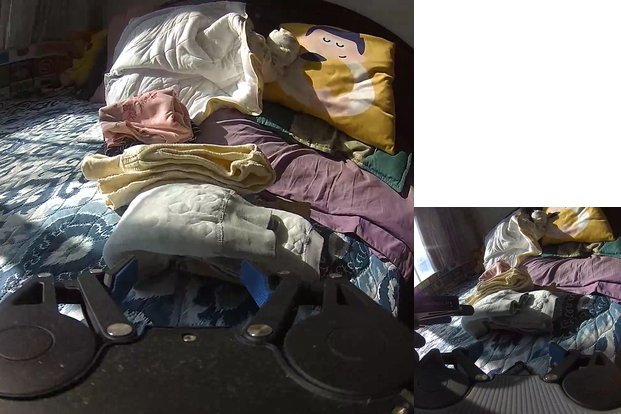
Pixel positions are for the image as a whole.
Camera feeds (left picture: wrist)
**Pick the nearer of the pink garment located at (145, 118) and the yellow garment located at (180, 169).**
yellow garment

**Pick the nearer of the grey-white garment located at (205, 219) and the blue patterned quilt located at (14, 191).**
grey-white garment

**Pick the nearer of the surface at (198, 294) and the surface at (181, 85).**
surface at (198, 294)

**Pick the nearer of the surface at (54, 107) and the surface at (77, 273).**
surface at (77, 273)

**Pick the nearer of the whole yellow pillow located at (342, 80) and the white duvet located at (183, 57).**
whole yellow pillow

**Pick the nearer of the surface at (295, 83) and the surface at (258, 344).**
surface at (258, 344)

